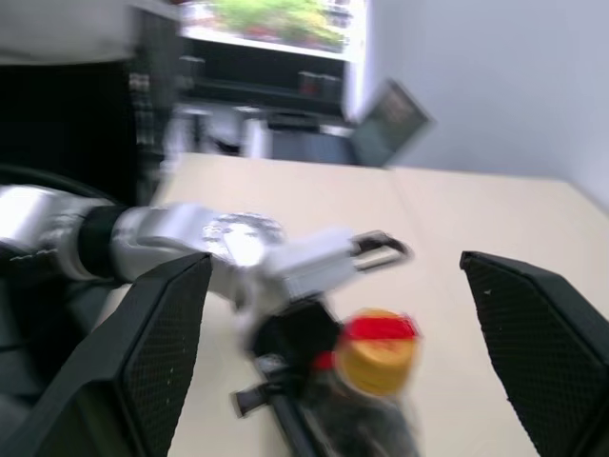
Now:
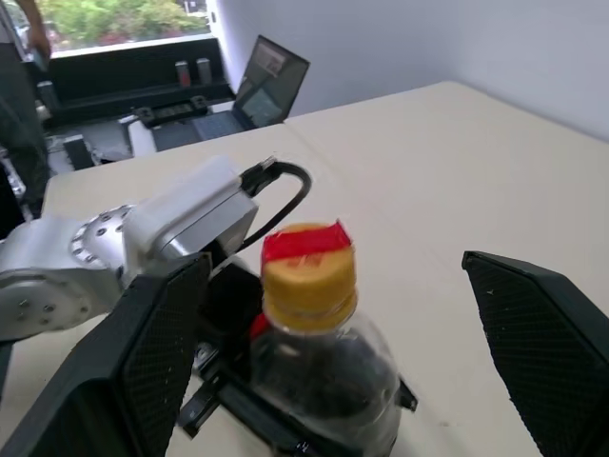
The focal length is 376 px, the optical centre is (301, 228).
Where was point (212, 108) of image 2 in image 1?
[326, 129]
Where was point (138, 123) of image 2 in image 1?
[263, 123]
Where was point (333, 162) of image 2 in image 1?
[424, 224]
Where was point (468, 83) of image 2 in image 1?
[581, 189]
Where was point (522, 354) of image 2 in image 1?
on the gripper
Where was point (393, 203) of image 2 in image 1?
[468, 283]
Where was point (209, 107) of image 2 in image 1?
[324, 127]
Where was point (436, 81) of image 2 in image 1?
[548, 175]
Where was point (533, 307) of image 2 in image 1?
on the gripper
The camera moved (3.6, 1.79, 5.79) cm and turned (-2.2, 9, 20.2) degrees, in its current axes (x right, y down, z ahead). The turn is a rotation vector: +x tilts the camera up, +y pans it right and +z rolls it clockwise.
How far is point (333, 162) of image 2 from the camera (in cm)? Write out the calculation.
In image 1: (424, 224)
Lens distortion: small
With the camera's turn undone = (424, 224) rotated by (2.2, -9, -20.2) degrees = (352, 179)
Shift in x = 352 - 333 = 19 px
Pixels from centre = 352 - 301 = 51 px
Depth = (focal length · move right - pixels from centre · move ahead) / shift = (376 · 3.6 - 51 · 5.79) / 19 = (1353.6 - 295.29) / 19 = 1058.31 / 19 = 55.7 cm
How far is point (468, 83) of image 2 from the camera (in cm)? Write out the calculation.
In image 1: (581, 189)
Lens distortion: small
With the camera's turn undone = (581, 189) rotated by (2.2, -9, -20.2) degrees = (472, 102)
Shift in y = 102 - 83 = 19 px
Pixels from centre = 102 - 228 = -126 px
Depth = (focal length · move down - pixels from centre · move ahead) / shift = (376 · 1.79 - (-126) · 5.79) / 19 = (673.04 - (-729.54)) / 19 = 1402.58 / 19 = 73.8 cm
